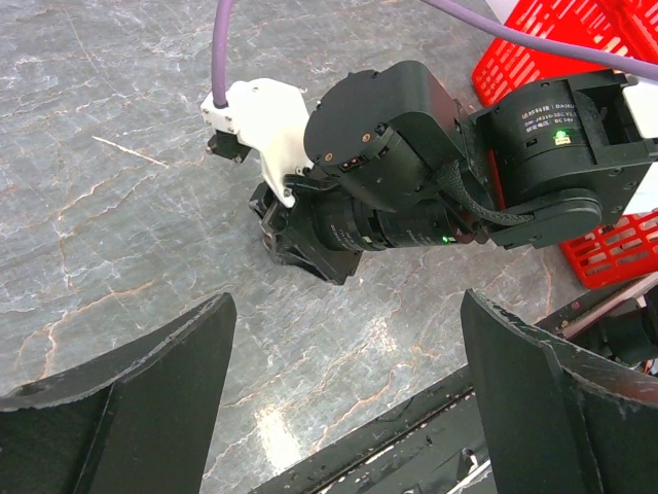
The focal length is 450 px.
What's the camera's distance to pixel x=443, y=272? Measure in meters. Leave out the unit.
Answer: 0.509
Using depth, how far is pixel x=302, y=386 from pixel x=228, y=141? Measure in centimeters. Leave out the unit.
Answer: 22.2
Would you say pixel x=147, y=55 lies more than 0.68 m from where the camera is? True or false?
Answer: False
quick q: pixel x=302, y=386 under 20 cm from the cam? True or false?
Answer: False
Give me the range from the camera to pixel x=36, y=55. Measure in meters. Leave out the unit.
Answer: 0.427
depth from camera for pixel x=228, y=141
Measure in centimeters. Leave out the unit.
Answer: 27.7
